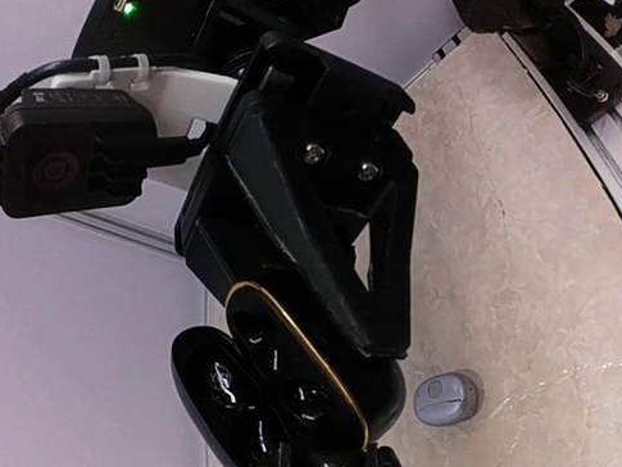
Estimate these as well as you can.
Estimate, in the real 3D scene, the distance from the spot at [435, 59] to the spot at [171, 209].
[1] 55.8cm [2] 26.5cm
1
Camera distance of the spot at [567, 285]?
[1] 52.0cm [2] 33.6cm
2
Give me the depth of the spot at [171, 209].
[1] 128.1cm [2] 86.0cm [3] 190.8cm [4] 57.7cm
2
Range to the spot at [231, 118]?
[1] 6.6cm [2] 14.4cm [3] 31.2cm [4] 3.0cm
2
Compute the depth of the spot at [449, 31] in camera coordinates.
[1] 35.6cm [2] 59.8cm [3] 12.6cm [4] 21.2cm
2
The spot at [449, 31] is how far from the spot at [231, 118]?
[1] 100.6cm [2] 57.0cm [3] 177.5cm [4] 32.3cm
2
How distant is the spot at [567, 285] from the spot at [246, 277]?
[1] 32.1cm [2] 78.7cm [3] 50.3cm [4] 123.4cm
1
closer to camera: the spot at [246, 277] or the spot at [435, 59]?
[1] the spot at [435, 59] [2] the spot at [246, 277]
2
